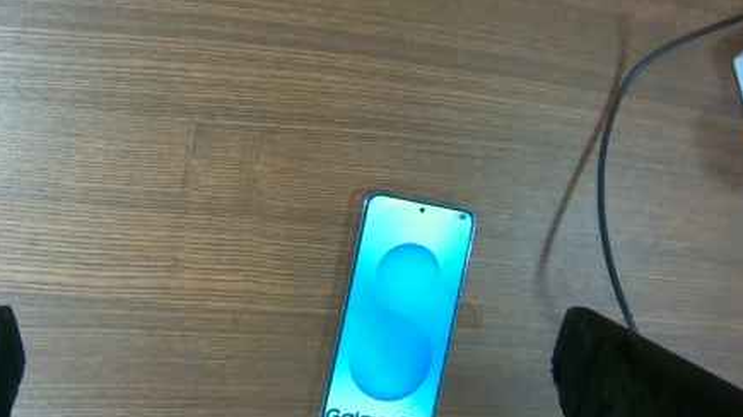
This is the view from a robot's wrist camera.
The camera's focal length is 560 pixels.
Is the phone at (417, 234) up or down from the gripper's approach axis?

Down.

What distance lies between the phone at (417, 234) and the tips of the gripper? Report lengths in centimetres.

24 cm.

